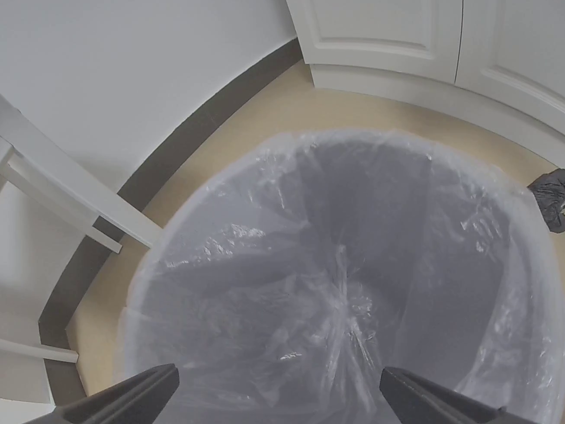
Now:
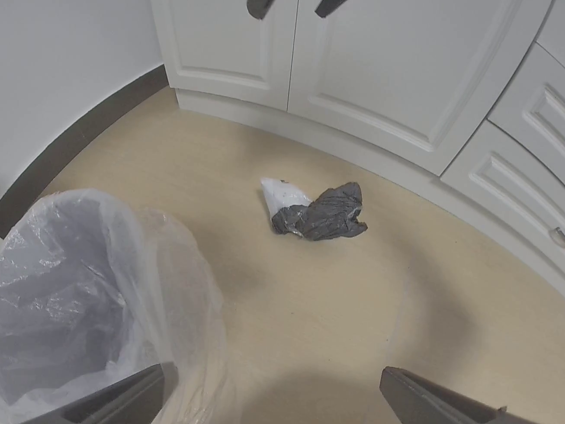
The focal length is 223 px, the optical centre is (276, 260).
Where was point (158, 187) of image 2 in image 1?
hidden
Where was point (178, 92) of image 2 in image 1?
[314, 68]
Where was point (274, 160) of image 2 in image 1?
[445, 139]
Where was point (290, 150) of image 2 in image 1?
[458, 128]
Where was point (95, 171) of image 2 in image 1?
[233, 153]
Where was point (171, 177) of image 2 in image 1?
hidden
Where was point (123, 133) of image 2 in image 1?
[256, 115]
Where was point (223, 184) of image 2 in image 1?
hidden
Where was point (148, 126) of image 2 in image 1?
[283, 106]
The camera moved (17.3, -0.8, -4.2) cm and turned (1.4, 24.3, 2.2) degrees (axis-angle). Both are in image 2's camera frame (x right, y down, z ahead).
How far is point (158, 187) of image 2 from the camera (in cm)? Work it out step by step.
Same point in image 1: hidden, so can't triangulate
Depth: about 48.3 cm
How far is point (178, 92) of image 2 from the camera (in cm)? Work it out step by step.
Same point in image 1: (314, 68)
Lens distortion: too large to triangulate
Depth: about 56.9 cm
